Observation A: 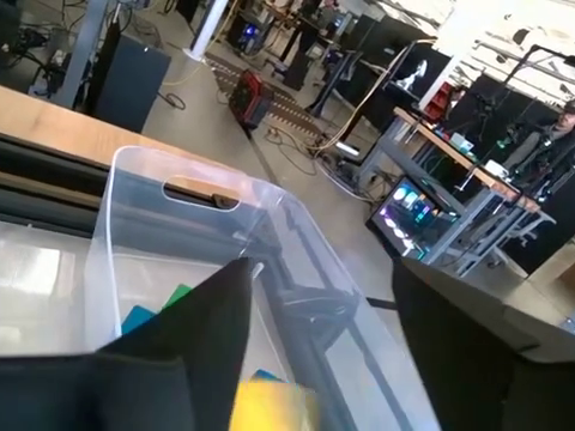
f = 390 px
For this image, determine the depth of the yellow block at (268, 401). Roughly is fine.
0.2 m
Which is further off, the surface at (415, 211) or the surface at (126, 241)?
the surface at (415, 211)
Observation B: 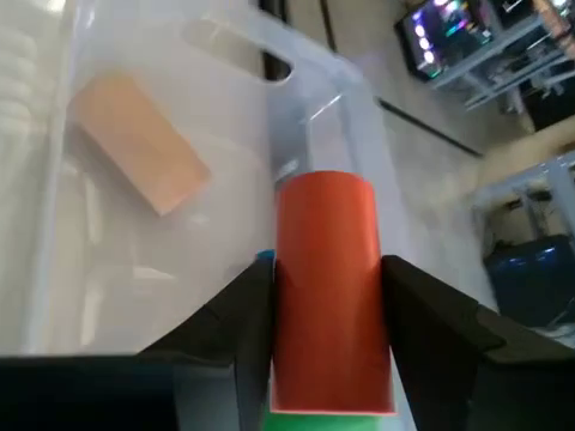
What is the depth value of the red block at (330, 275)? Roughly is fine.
0.1 m
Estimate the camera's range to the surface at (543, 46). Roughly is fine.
2.8 m
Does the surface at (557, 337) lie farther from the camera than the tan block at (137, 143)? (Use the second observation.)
yes
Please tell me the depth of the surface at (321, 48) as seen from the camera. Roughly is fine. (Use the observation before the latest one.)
4.3 m
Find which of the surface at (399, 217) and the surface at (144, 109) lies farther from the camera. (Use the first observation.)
the surface at (399, 217)
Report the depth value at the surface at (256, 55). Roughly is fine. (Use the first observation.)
4.5 m
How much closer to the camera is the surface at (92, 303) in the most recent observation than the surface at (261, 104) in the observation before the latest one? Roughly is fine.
3.2 m
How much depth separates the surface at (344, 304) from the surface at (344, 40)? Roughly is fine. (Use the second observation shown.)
2.2 m
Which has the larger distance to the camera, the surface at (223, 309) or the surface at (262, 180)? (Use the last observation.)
the surface at (262, 180)
